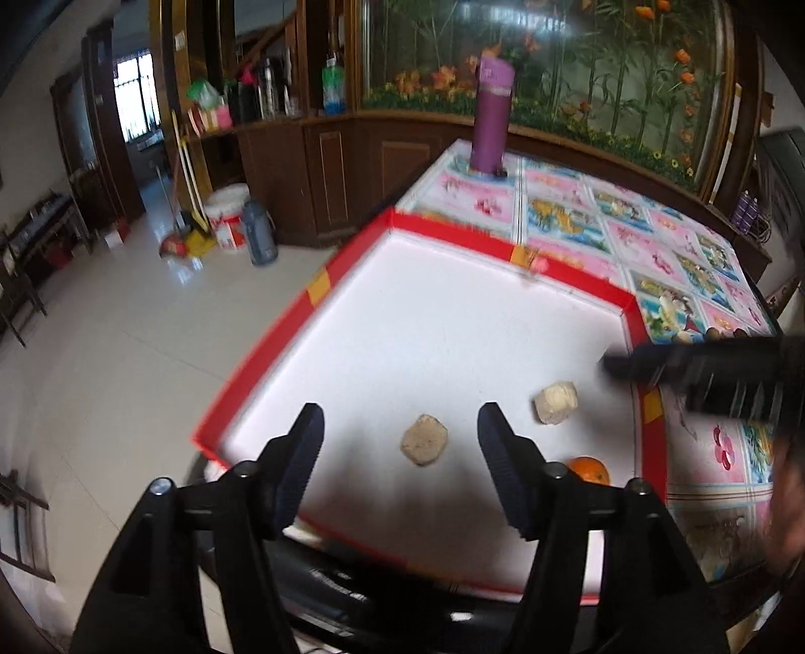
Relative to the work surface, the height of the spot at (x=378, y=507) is 0mm.
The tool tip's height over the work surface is 40mm.
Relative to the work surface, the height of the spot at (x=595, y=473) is 26mm.
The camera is 161mm above the work surface.
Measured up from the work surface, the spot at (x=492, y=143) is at 51mm.
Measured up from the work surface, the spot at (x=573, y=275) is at 17mm.
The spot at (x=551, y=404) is 20mm above the work surface.
